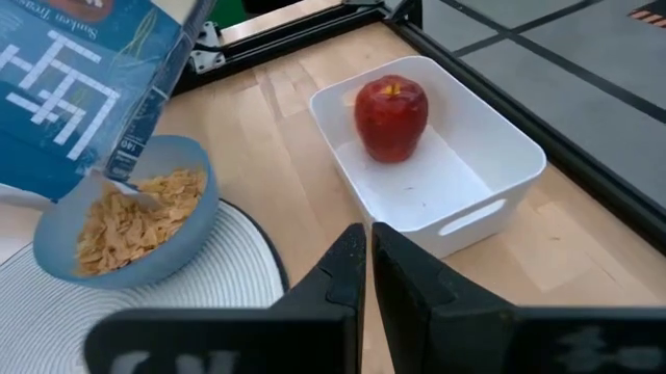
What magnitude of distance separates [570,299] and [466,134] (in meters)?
0.168

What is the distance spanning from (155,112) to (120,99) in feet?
0.087

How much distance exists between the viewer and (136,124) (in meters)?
0.255

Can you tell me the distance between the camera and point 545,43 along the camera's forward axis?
6.095ft

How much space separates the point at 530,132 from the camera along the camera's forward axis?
357 mm

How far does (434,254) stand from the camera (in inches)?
11.06

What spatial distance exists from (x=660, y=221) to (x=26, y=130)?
473 mm

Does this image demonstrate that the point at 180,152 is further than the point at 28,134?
Yes

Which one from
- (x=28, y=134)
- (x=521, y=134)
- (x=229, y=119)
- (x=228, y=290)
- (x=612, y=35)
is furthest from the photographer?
(x=612, y=35)

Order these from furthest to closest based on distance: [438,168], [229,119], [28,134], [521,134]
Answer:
[229,119] → [438,168] → [521,134] → [28,134]

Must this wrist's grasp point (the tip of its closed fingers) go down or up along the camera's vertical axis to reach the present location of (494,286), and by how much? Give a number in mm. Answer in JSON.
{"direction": "down", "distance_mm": 64}

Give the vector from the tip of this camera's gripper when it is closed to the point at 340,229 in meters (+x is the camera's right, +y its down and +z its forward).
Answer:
(-0.002, 0.025, 0.226)

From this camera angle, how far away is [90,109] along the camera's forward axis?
23.9 centimetres

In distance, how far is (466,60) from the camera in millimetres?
1890

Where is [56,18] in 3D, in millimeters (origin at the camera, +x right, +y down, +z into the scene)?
(-191, -116, 233)

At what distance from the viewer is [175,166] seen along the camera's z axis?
1.248ft

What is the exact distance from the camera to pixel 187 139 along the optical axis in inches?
14.21

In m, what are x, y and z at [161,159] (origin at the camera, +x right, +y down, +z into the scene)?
(-0.194, -0.029, 0.383)

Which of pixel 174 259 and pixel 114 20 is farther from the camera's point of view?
pixel 174 259

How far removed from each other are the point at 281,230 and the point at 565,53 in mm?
2051

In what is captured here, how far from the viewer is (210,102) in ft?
1.739

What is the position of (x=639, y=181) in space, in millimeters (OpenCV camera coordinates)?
(1113, -14, 1210)

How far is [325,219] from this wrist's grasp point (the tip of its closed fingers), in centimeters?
23.8

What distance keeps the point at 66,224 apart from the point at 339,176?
28.0 cm

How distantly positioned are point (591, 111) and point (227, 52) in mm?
1589

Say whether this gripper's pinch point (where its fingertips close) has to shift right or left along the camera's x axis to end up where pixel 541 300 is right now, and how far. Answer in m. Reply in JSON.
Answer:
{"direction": "right", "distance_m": 0.152}

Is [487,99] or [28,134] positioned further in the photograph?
[487,99]
